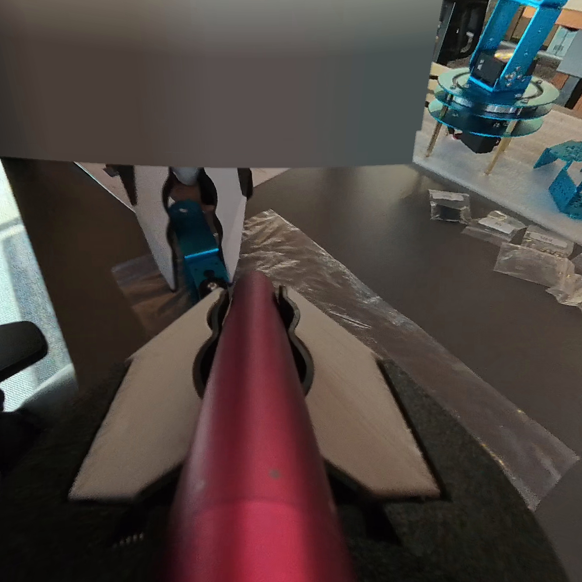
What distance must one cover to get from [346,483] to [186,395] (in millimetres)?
40

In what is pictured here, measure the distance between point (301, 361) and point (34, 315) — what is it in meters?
1.435

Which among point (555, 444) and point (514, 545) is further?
point (555, 444)

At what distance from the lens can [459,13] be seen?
1689 millimetres

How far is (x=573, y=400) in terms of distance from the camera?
0.811 feet

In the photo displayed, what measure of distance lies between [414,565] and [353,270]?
28.3 centimetres

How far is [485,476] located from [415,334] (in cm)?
21.7

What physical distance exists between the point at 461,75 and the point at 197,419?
0.513m

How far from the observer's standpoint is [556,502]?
199mm

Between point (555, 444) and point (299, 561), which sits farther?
point (555, 444)

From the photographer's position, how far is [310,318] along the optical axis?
112 millimetres

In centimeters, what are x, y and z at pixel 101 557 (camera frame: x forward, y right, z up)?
(4.4, -2.7, -3.8)

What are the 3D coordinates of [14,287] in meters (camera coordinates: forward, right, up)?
(1.268, -1.073, 0.009)

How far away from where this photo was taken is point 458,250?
35.1cm

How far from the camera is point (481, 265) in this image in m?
0.339

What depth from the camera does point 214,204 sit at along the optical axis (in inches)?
11.19

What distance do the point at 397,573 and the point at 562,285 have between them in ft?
1.141

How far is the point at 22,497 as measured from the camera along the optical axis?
0.054 metres

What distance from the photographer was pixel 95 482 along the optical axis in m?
0.058

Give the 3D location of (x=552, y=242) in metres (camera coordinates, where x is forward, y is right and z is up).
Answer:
(0.364, 0.243, 0.042)
